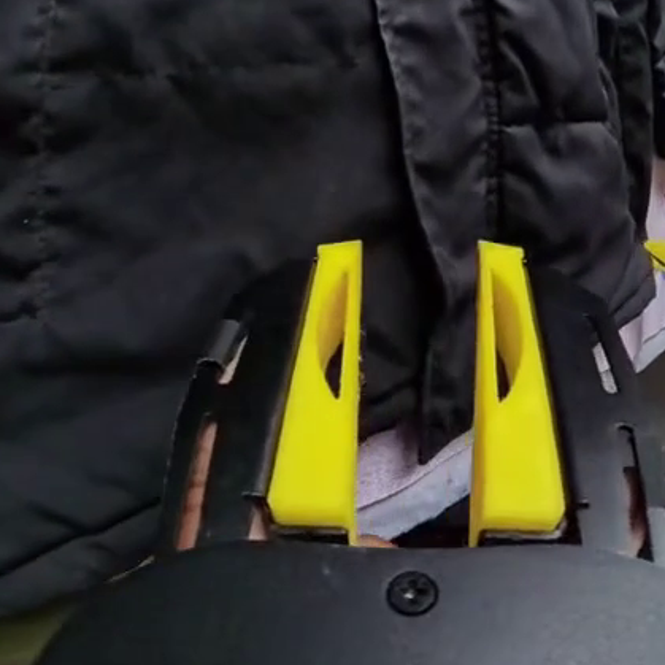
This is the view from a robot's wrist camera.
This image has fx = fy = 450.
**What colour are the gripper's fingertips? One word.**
Yellow

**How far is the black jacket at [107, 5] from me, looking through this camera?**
99 millimetres.

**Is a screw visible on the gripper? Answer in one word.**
Yes

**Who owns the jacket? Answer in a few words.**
Can't tell from the photo.

